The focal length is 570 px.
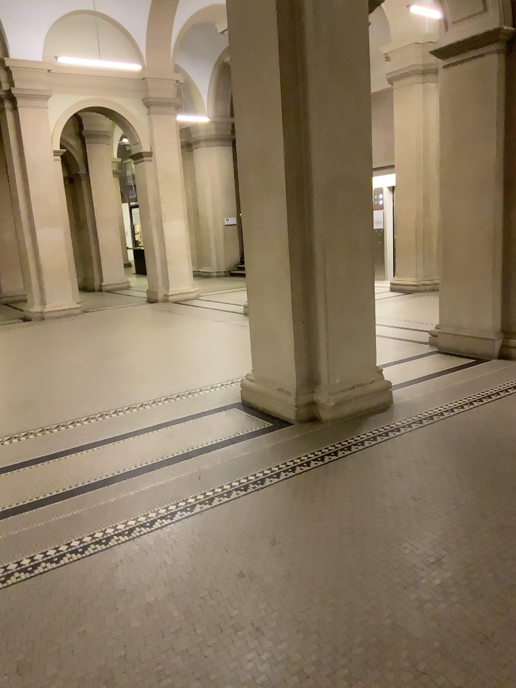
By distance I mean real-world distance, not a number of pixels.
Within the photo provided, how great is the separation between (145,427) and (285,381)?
3.95 feet

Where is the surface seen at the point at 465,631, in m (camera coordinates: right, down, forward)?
(0.79, 1.12, 2.16)

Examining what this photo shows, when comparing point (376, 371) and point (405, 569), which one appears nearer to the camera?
point (405, 569)

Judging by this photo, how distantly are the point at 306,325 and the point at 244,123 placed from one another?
1.63 m

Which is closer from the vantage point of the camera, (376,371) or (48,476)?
(48,476)

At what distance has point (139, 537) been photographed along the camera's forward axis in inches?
117

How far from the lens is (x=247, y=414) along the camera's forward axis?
4.87 meters

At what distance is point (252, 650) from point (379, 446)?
6.70 feet

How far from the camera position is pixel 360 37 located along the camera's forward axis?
13.9 feet

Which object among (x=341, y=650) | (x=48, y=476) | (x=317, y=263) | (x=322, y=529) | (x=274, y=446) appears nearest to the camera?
(x=341, y=650)

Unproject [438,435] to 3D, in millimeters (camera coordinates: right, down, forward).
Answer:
(1274, 696, 4020)

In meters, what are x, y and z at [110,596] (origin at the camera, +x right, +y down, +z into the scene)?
(-0.64, 1.13, 2.49)

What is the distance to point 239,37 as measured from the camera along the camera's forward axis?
13.9 ft

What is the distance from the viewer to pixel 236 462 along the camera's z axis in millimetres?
3855

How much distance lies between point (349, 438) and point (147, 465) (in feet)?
4.71

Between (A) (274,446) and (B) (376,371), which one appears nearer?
(A) (274,446)

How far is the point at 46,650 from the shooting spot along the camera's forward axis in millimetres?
2197

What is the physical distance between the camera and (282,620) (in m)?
2.28

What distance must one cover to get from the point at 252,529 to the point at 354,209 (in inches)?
101

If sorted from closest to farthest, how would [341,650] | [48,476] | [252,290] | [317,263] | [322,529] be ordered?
[341,650] < [322,529] < [48,476] < [317,263] < [252,290]

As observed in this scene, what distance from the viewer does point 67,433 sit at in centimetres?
463

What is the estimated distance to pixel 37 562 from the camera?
2.79m

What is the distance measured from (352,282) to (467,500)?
1.95 m
